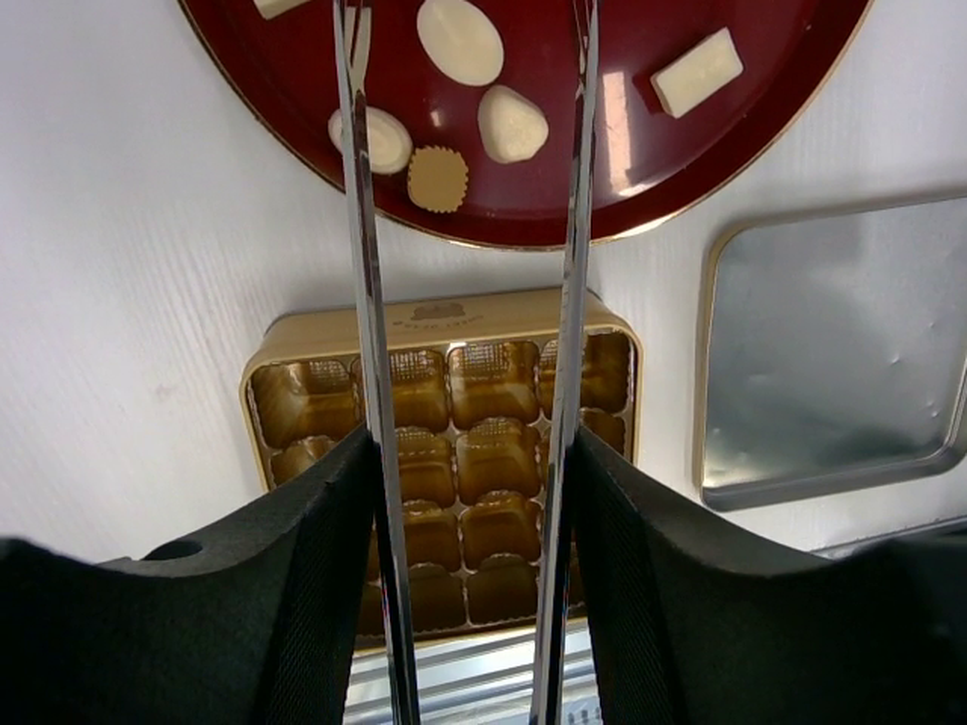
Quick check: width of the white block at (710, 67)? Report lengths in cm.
It's about 2.1cm across.
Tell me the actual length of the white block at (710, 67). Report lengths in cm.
Somewhere around 3.8cm.
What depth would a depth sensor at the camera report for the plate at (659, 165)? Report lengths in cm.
I'd say 29.1cm.
